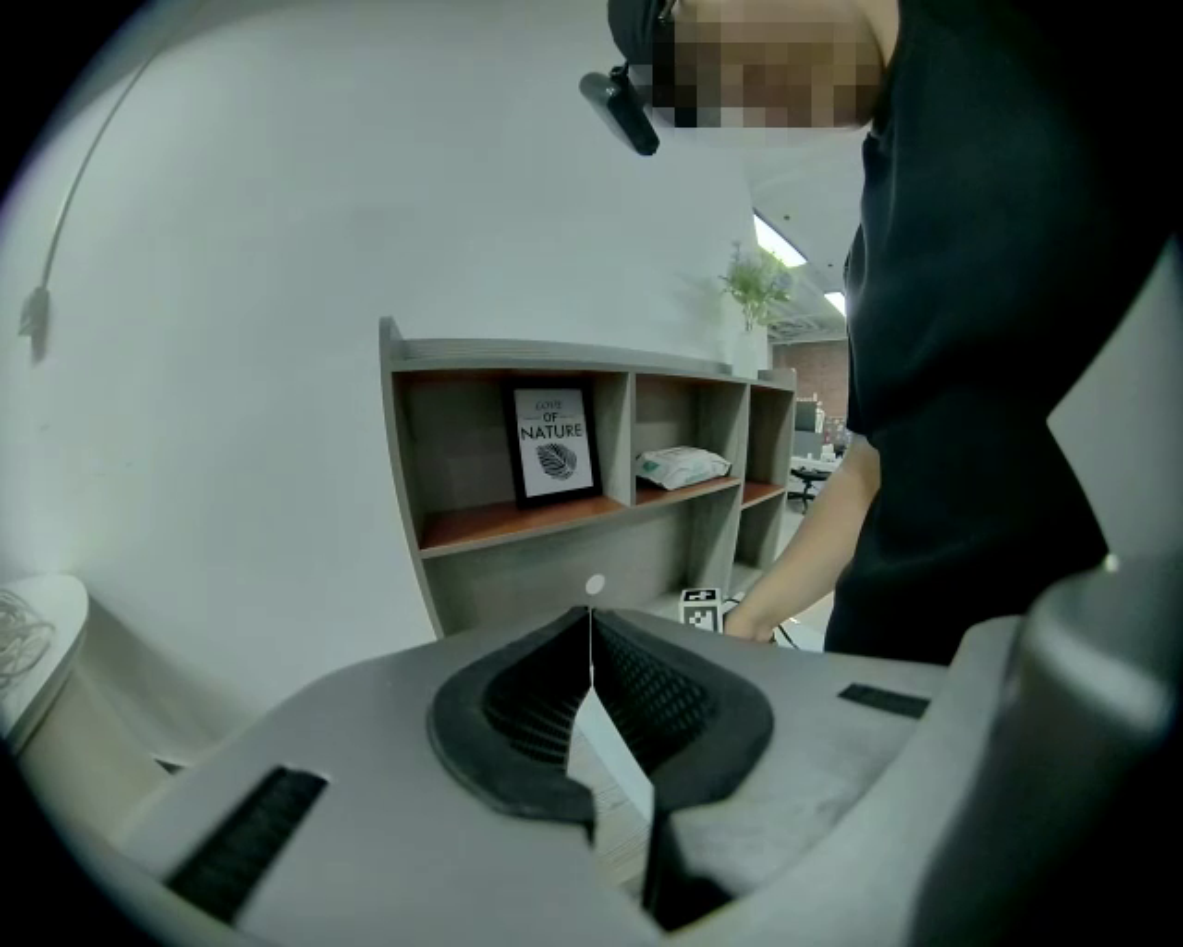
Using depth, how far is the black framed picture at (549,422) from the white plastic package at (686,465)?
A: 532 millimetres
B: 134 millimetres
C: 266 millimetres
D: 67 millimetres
C
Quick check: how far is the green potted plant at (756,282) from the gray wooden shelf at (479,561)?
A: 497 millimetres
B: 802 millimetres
B
